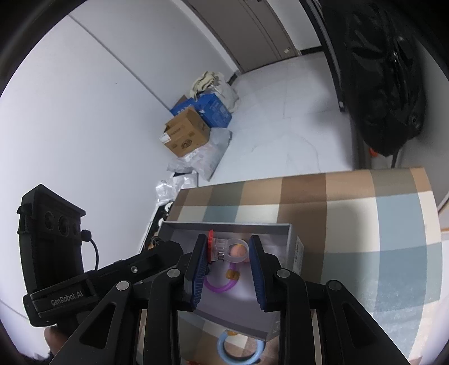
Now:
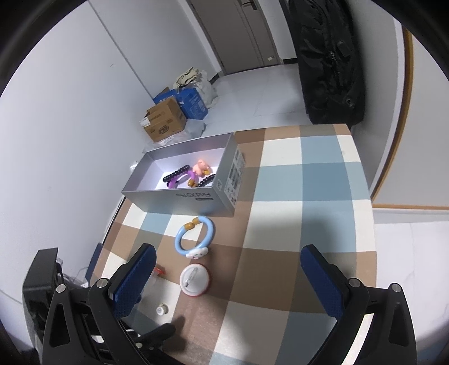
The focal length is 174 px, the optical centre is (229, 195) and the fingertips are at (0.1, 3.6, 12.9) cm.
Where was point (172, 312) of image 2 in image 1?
out of view
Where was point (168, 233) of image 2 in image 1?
[208, 331]
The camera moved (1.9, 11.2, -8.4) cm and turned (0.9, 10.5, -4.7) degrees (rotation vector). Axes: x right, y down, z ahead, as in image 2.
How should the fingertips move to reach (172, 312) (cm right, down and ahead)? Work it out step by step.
In image 1: out of view, so can't triangulate
Estimated depth ≈ 16.5 cm
Right of the camera ≈ -6.8 cm
Down from the camera ≈ 14.0 cm
From the fingertips = (right, down, depth) - fingertips = (-6.8, 14.0, 16.5) - (0.1, 3.6, 12.9) = (-6.9, 10.4, 3.6) cm
Between the fingers? no
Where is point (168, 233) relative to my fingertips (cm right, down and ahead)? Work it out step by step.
In image 1: (208, 331)
Lens distortion: too large to triangulate
Estimated depth ≈ 24.1 cm
Right of the camera ≈ -9.0 cm
Down from the camera ≈ 5.7 cm
From the fingertips = (right, down, depth) - fingertips = (-9.0, 5.7, 24.1) - (0.1, 3.6, 12.9) = (-9.1, 2.1, 11.2) cm
Between the fingers? no
